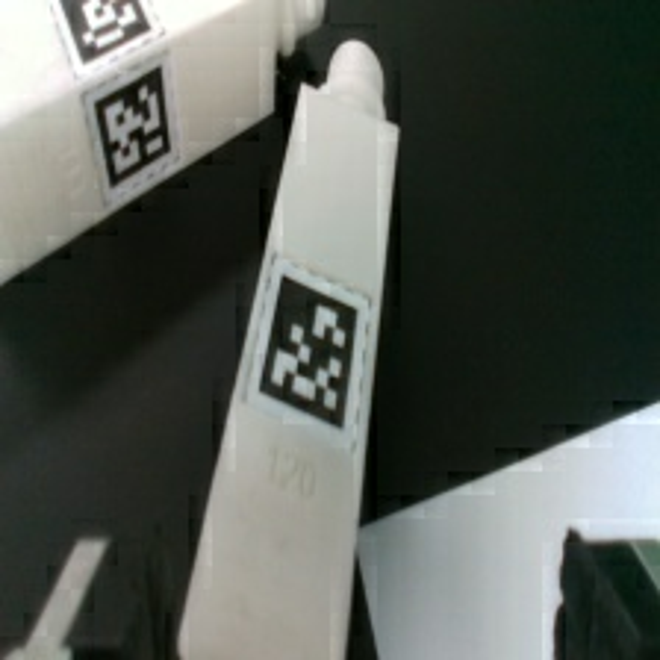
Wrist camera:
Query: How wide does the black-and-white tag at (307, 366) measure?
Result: around 0.026 m
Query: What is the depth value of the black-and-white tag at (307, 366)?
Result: around 0.108 m
